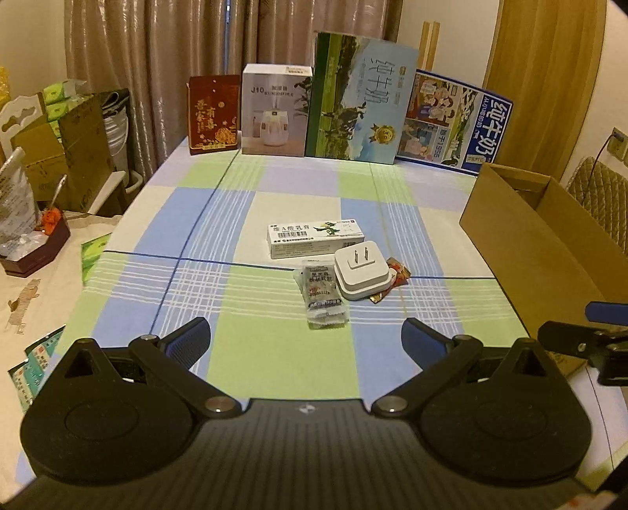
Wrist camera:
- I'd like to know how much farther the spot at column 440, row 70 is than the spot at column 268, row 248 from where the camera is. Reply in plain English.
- The extra depth of the spot at column 440, row 70 over the spot at column 268, row 248 is 40.0cm.
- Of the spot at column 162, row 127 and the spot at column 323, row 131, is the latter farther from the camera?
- No
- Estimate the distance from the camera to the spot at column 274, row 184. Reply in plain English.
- The image puts the spot at column 274, row 184 at a depth of 51.2cm.
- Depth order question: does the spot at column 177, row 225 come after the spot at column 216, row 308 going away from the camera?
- Yes
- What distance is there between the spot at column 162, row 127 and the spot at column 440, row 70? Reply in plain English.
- Between the spot at column 162, row 127 and the spot at column 440, row 70, the distance is 134.7cm.
